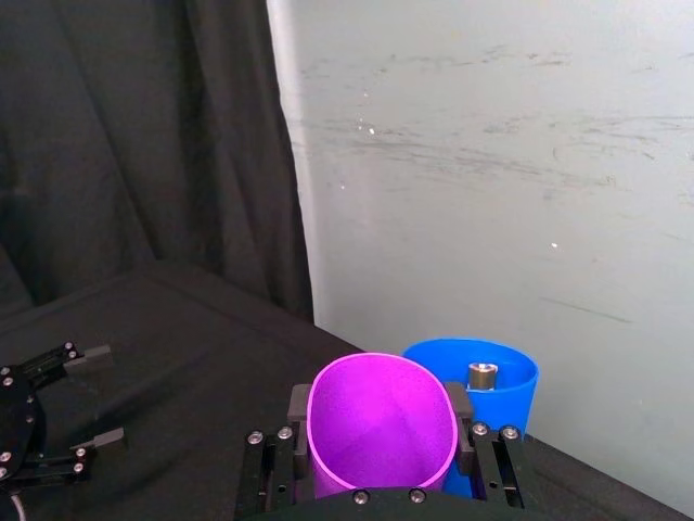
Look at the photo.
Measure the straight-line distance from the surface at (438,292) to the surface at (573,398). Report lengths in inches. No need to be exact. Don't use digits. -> eleven inches
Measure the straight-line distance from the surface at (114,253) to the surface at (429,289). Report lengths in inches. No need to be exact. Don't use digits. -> twenty-two inches
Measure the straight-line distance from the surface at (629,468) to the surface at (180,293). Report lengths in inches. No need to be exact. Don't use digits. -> thirty inches
